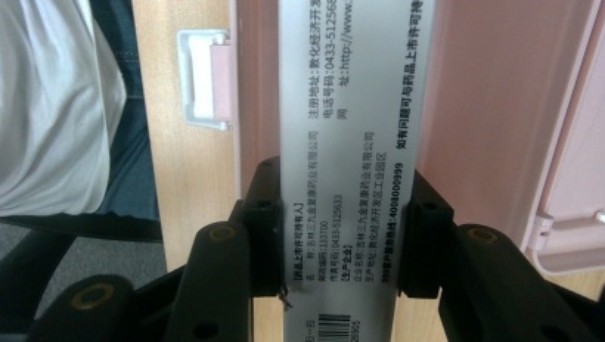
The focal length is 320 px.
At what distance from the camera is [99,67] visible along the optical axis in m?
0.250

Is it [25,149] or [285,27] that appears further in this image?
[25,149]

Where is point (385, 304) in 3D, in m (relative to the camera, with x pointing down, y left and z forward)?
(0.036, -0.022, 0.086)

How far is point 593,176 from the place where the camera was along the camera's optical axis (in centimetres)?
20.9

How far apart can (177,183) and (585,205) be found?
12.08 inches

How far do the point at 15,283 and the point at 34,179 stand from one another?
21.7cm

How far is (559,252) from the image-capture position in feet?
0.687

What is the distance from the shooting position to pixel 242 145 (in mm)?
150

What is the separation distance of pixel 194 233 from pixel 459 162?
9.32 inches

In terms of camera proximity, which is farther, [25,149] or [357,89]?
[25,149]

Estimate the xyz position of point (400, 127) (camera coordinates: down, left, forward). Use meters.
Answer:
(-0.010, -0.022, 0.071)

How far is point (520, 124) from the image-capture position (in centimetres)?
17.7

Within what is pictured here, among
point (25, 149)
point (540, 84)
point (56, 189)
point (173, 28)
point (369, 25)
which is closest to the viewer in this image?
point (369, 25)

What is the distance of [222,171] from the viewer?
282 mm

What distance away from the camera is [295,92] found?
69 millimetres

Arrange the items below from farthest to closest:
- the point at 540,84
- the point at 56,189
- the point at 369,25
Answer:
the point at 56,189
the point at 540,84
the point at 369,25

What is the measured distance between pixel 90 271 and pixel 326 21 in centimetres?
118.6

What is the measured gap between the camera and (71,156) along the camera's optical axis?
0.287m

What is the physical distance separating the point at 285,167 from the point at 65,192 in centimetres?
33.6

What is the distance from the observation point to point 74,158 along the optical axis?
0.289m

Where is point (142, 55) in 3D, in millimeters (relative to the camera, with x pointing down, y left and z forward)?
(-90, 123, 245)

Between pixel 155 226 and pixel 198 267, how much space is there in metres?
0.425

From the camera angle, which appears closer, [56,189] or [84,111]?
[84,111]
